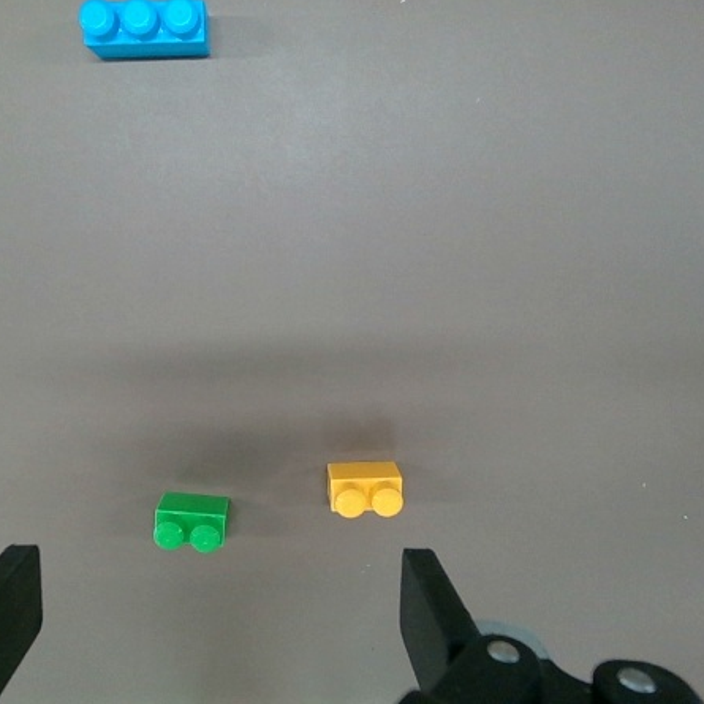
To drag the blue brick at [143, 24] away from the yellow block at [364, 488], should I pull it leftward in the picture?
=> yes
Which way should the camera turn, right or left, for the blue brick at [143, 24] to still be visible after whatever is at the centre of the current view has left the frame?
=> left
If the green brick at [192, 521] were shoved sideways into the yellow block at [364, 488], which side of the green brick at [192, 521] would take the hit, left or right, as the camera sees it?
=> right
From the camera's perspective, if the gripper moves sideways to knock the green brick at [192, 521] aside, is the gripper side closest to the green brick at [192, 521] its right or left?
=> left
